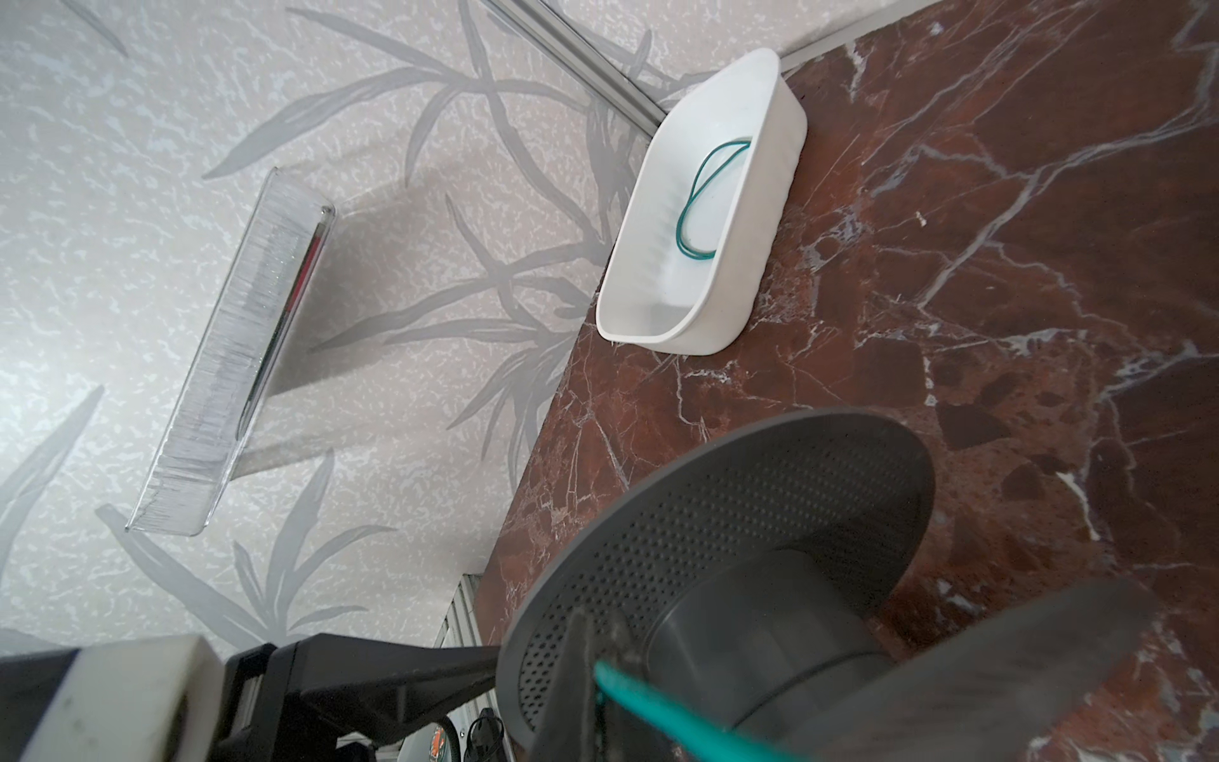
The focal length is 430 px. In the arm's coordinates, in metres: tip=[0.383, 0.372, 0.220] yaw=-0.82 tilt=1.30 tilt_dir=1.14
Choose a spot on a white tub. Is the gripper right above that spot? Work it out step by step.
White tub: at (675, 303)
Where the gripper would land: (957, 669)
Offset right in the picture ≈ -0.117 m
Offset up in the picture ≈ 0.312 m
Picture right, in the arm's axes = (cos(yaw), sin(yaw)) = (cos(-0.82), sin(-0.82)) = (0.682, -0.731)
Picture up, in the arm's axes = (-sin(yaw), cos(yaw)) = (0.731, 0.682)
Move = offset right × picture right + offset up × picture up = -0.117 × (0.682, -0.731) + 0.312 × (0.731, 0.682) = (0.148, 0.298) m
New position = tip + move = (0.383, 0.372) + (0.148, 0.298) = (0.531, 0.670) m
Length of the move = √(0.148² + 0.298²) = 0.333 m
Lined up (within 0.02 m)? 0.333 ≥ 0.02, so no
